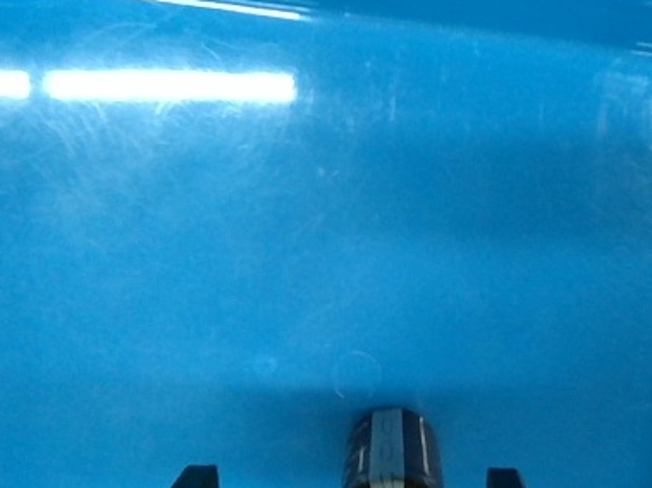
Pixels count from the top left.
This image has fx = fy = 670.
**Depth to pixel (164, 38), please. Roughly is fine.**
8 inches.

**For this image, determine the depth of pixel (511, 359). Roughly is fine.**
Around 8 inches.

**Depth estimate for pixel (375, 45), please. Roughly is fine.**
It's about 8 inches away.

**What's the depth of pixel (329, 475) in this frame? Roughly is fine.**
9 inches from the camera.

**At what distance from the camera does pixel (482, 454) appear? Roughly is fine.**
I'd say 8 inches.

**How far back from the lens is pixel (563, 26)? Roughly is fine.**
Estimated at 7 inches.

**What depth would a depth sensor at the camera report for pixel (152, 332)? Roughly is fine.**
It's about 9 inches away.

